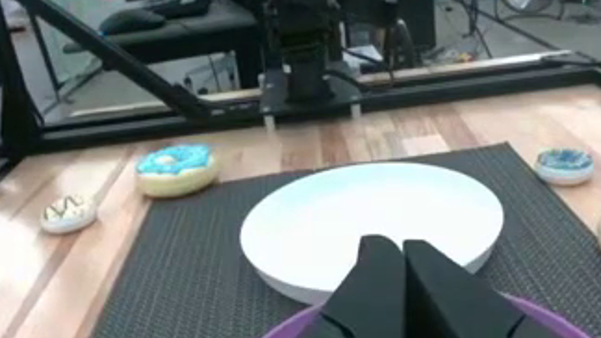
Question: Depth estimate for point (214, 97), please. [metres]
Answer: 0.866m or so.

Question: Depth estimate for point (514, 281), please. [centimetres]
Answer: Estimated at 39.2cm.

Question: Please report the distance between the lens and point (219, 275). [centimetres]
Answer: I'd say 45.3cm.

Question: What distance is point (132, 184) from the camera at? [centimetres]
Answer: Maybe 63.7cm.

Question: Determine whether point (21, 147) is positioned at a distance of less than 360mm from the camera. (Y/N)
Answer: N

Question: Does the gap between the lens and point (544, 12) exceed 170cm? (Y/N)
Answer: Y

